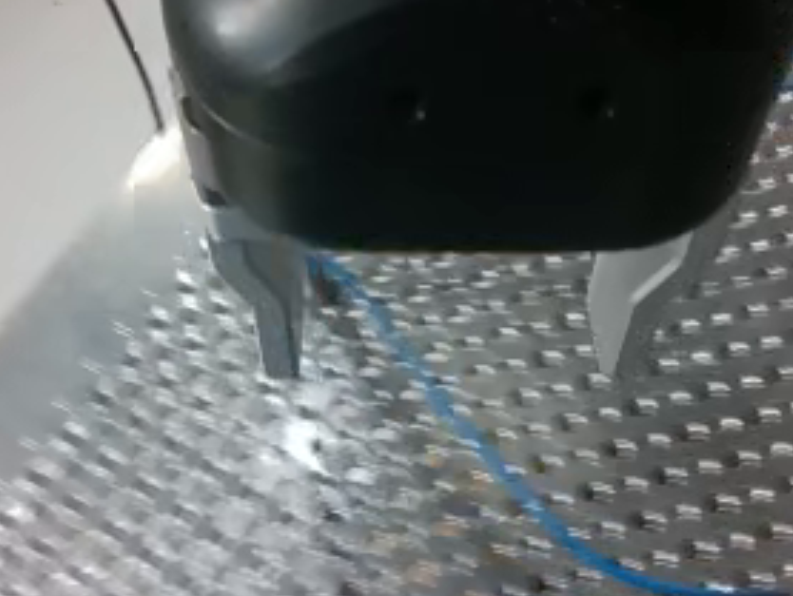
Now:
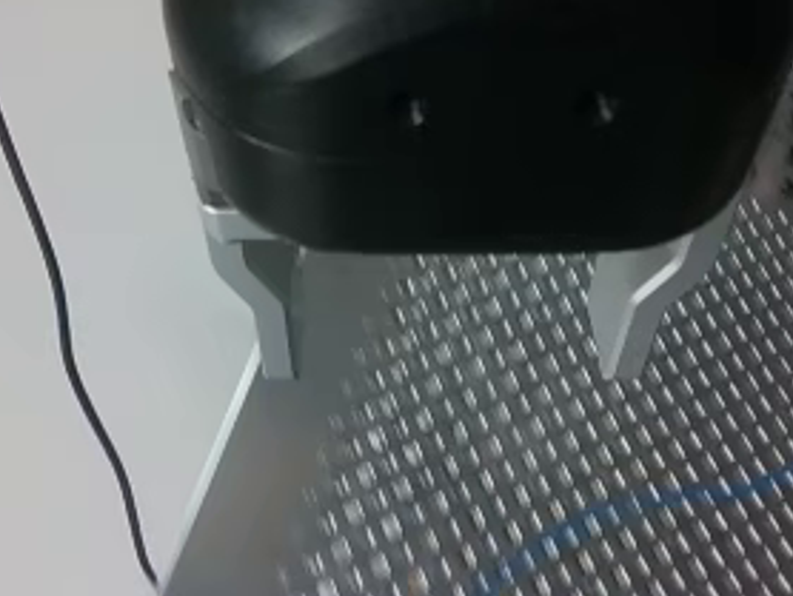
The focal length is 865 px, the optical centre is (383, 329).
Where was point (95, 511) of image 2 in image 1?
[113, 107]
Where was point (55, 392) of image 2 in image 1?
[110, 17]
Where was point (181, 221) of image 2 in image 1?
out of view
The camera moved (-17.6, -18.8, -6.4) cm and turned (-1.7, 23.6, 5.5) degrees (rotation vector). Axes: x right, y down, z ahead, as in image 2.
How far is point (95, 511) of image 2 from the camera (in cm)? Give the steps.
In image 1: (113, 107)
Lens distortion: small
Corrected for the turn = (113, 107) rotated by (1.7, -23.6, -5.5) degrees = (-403, 70)
Parallax in x = -403 - 95 = -498 px
Pixels from centre = -403 - 383 = -786 px
Depth = (focal length · move right - pixels from centre · move ahead) / parallax = (865 · (-17.6) - (-786) · (-6.4)) / (-498) = (-15224 - 5030.4) / (-498) = -20254.4 / (-498) = 40.7 cm
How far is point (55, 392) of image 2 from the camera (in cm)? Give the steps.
In image 1: (110, 17)
Lens distortion: small
Corrected for the turn = (110, 17) rotated by (1.7, -23.6, -5.5) degrees = (-423, -48)
Parallax in x = -423 - 55 = -478 px
Pixels from centre = -423 - 383 = -806 px
Depth = (focal length · move right - pixels from centre · move ahead) / parallax = (865 · (-17.6) - (-806) · (-6.4)) / (-478) = (-15224 - 5158.4) / (-478) = -20382.4 / (-478) = 42.6 cm
